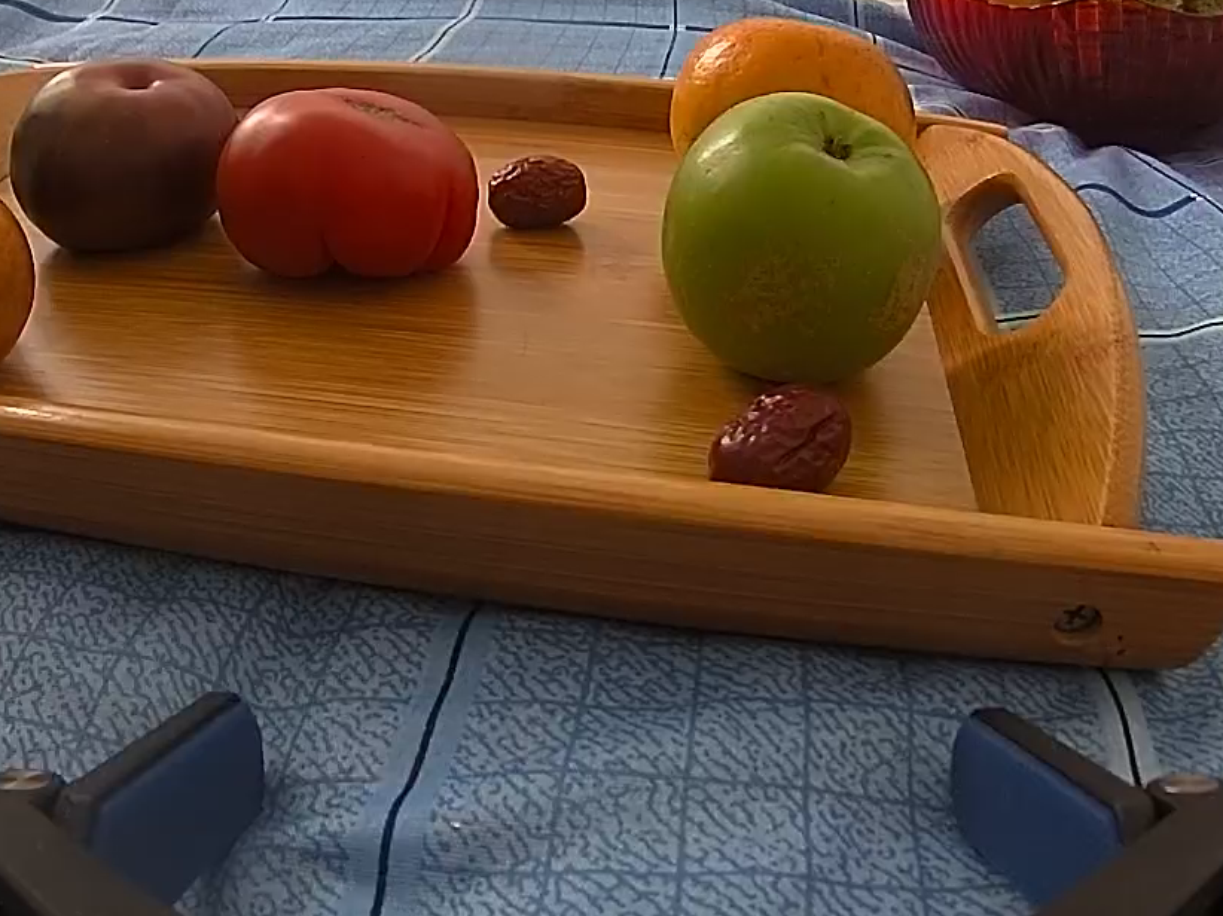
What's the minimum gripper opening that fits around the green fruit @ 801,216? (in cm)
5.7 cm

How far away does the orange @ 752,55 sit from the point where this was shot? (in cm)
27.6 cm

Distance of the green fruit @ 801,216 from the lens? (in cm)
20.7 cm

